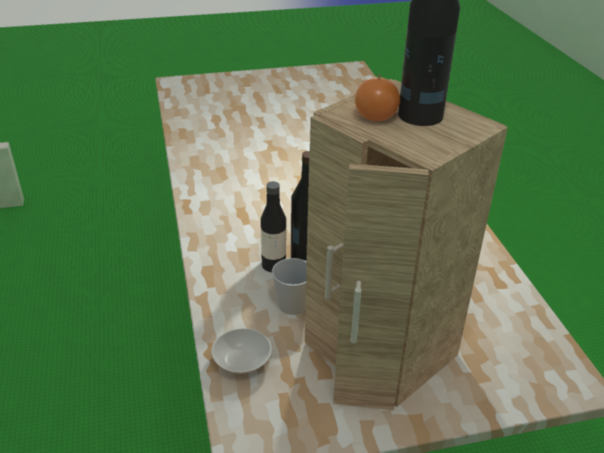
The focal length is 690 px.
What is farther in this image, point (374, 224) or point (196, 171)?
point (196, 171)

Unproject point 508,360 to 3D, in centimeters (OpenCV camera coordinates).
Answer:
(43.1, 28.0, 143.9)

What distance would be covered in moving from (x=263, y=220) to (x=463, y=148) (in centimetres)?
62.1

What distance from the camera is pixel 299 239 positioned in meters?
1.61

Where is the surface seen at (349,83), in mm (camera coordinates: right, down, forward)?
(175, -522, 2515)

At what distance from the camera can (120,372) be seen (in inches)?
100.25

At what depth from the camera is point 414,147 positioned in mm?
1071

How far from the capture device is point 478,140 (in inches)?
42.95

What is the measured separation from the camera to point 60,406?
95.17 inches

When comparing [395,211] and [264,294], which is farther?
[264,294]

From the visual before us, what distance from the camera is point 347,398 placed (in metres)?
1.32

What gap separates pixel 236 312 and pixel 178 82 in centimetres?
123.1

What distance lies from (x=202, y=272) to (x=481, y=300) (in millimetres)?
655

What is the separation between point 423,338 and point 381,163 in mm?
348

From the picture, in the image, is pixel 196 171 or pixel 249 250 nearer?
pixel 249 250

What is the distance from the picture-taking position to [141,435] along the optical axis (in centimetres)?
232.7

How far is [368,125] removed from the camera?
1126 millimetres
